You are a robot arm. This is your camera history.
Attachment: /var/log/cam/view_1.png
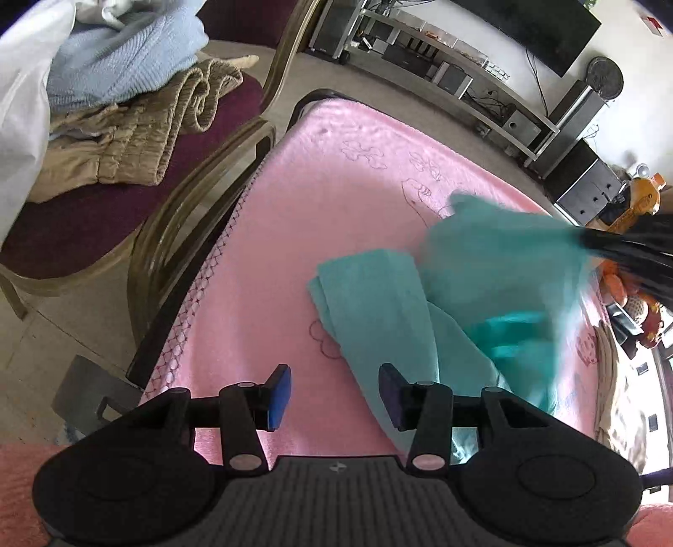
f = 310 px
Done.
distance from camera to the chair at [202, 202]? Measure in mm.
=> 243
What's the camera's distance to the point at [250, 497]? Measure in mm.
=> 48
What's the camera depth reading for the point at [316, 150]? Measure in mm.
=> 345
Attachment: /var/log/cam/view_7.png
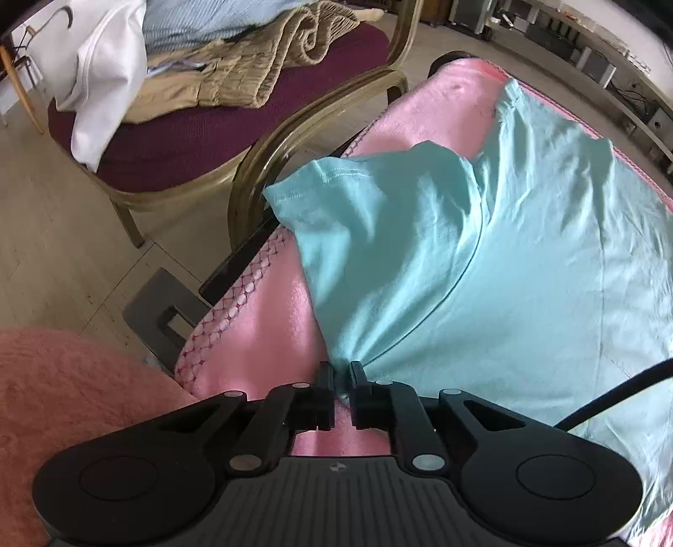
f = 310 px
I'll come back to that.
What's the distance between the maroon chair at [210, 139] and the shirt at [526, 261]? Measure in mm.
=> 235
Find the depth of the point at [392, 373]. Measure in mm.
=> 160
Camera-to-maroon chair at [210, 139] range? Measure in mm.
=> 177
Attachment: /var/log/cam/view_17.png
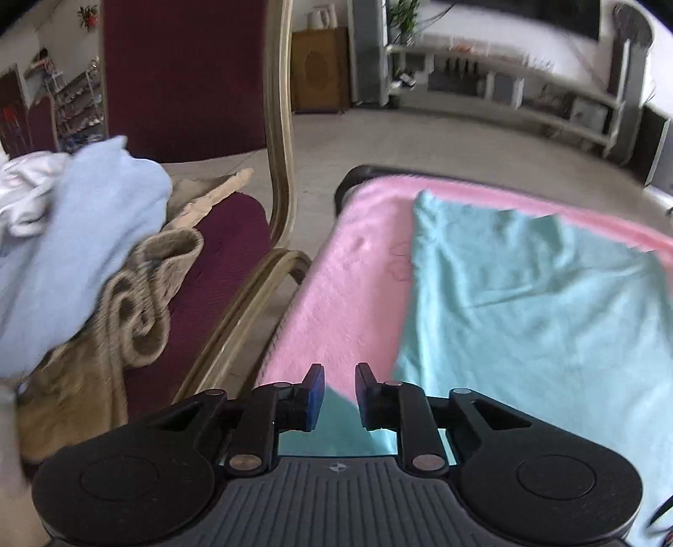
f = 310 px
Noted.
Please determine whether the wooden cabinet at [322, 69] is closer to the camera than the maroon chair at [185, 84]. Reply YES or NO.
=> NO.
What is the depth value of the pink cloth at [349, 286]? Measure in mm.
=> 277
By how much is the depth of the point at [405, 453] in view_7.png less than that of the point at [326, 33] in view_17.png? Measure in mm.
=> 1333
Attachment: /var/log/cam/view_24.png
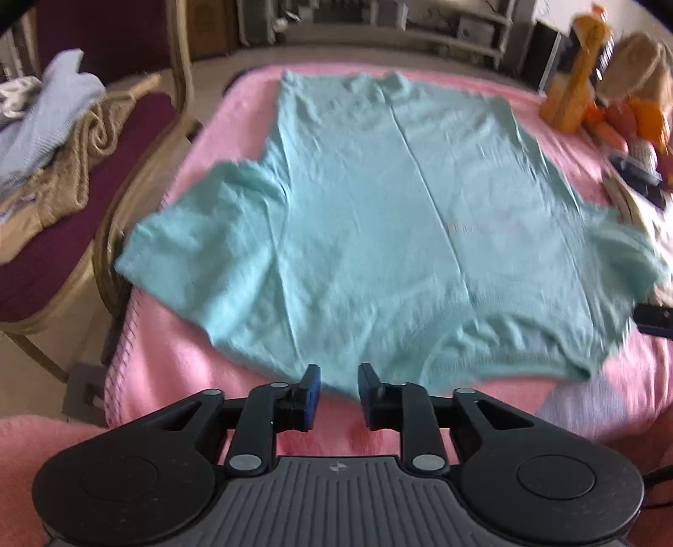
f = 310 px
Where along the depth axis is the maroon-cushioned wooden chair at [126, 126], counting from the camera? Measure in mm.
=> 240
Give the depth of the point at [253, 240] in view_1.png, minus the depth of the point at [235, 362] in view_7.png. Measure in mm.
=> 88
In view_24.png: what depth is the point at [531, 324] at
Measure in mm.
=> 199
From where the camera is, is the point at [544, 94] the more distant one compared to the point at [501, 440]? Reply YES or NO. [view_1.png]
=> YES.
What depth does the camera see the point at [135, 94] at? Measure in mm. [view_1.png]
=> 158
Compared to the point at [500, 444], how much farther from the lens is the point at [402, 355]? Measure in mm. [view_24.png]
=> 124
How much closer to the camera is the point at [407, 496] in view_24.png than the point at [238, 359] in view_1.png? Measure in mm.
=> 137
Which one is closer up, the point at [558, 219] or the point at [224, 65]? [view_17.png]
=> point at [224, 65]
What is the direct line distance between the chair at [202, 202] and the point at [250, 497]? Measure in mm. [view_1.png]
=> 250
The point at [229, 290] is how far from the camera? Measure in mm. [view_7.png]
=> 175
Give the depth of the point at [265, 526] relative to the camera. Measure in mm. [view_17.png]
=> 42
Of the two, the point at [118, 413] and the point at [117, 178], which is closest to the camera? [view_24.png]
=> point at [118, 413]
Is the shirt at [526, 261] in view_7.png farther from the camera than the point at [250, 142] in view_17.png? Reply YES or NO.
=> NO.
